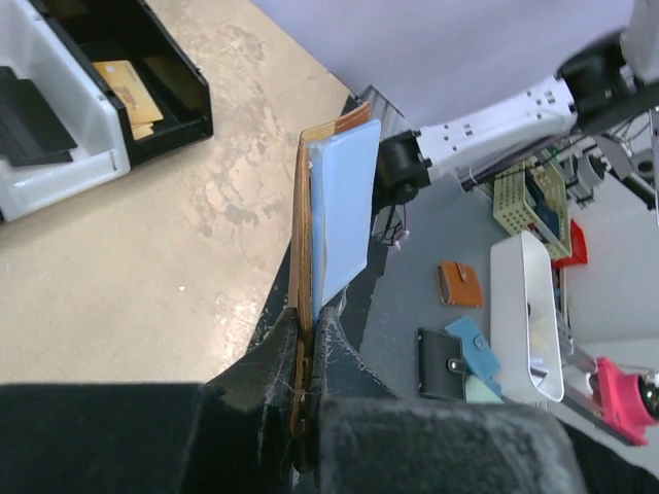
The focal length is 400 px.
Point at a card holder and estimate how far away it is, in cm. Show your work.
Location: (460, 288)
Edges: (460, 262), (460, 305)
Size in pixels = 305 - 262 = 43 px
Real size ~ 8.2 cm
Distance = focal length * real size / size in pixels = 400 * 8.2 / 43 = 76.3 cm
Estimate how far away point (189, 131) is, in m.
0.472
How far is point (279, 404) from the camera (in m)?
0.067
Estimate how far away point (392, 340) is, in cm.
60.0
